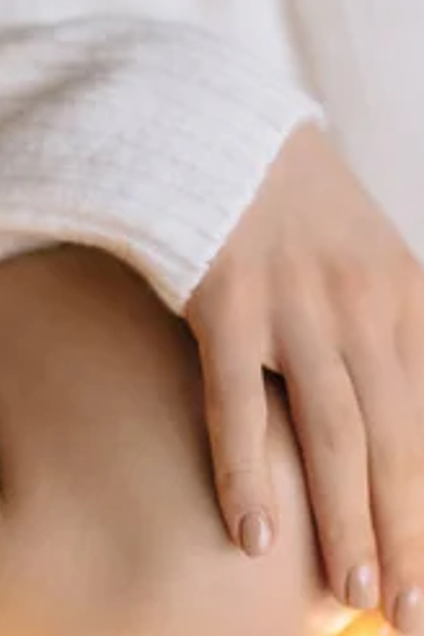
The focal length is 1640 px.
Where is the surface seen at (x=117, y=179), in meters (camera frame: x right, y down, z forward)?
(-0.04, -0.05, 0.65)

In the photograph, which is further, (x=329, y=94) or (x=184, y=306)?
(x=329, y=94)

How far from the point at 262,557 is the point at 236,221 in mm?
135

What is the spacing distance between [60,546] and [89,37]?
22cm

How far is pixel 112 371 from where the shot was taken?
68 centimetres

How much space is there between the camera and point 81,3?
0.88 metres

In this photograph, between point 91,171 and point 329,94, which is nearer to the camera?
point 91,171

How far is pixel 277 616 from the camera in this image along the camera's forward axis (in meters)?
0.66

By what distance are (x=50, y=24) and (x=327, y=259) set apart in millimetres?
164

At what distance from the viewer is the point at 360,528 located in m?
0.65

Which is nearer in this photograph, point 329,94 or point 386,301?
point 386,301

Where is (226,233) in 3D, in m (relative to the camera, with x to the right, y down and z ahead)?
(0.01, -0.03, 0.66)

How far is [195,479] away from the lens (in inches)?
25.6

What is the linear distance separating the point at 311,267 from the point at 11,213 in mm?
127

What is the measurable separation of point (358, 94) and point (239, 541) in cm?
37

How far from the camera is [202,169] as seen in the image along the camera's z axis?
0.67 meters

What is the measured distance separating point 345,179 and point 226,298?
0.36 feet

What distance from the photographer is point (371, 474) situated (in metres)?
0.67

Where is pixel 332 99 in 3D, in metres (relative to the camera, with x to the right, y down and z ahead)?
(0.07, -0.13, 0.95)

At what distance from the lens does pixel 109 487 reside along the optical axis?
65cm

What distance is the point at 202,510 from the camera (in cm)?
65
